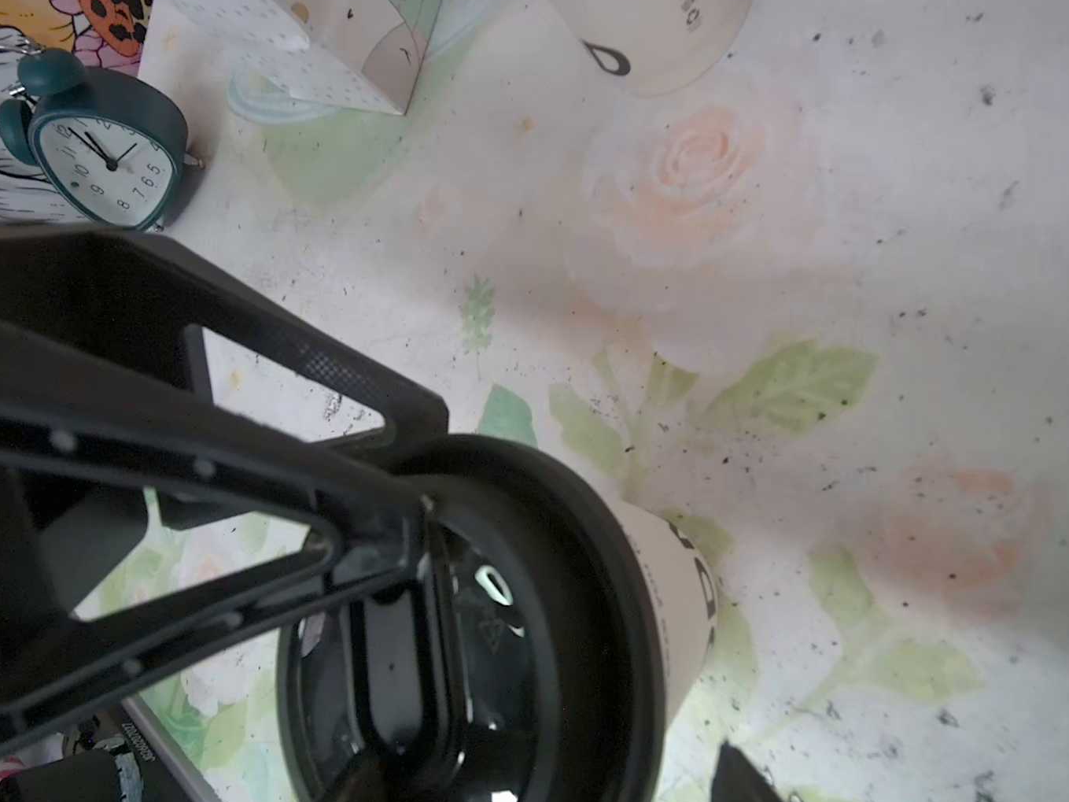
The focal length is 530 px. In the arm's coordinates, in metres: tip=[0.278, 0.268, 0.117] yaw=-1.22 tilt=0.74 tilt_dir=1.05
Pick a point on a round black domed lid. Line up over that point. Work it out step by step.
Round black domed lid: at (545, 627)
Where the gripper would land: (552, 770)
Error right in the image ≈ 0.003 m
Error up in the image ≈ 0.026 m
Image right, in the arm's axes = (cos(yaw), sin(yaw)) = (cos(-1.22), sin(-1.22)) = (0.344, -0.939)
Image up, in the arm's axes = (-sin(yaw), cos(yaw)) = (0.939, 0.344)
Move = error right × image right + error up × image up = 0.003 × (0.344, -0.939) + 0.026 × (0.939, 0.344) = (0.025, 0.006) m
New position = tip + move = (0.278, 0.268) + (0.025, 0.006) = (0.303, 0.274) m
Distance to move = √(0.025² + 0.006²) = 0.026 m
Lined up to begin with (within 0.02 m)? 0.026 ≥ 0.02, so no
